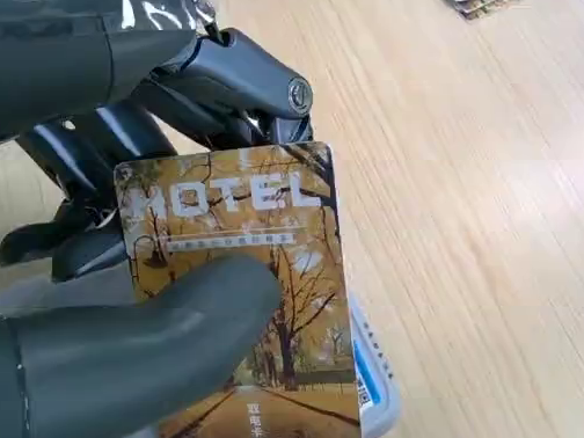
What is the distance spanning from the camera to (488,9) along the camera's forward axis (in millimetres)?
365

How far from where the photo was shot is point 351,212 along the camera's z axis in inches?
8.98

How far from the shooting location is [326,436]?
0.134 meters

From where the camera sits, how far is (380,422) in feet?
0.550

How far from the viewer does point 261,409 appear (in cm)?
13.5
